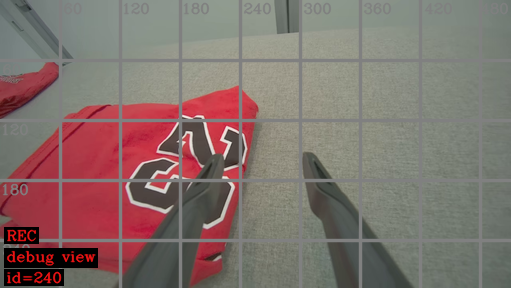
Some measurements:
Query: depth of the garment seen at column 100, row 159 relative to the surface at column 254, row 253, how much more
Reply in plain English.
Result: About 3.0 cm further away.
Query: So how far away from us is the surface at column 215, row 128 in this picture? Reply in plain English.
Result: 17.1 cm or so.
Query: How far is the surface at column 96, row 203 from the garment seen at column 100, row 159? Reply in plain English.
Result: About 4.2 cm, straight-line.
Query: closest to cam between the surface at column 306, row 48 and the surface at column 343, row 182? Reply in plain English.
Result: The surface at column 343, row 182 is nearer the lens.
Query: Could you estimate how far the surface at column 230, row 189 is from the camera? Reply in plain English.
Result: Around 15.1 cm.
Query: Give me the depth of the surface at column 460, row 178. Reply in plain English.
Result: Roughly 14.5 cm from the viewpoint.
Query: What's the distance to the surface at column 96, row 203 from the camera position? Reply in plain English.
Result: It's 14.9 cm away.
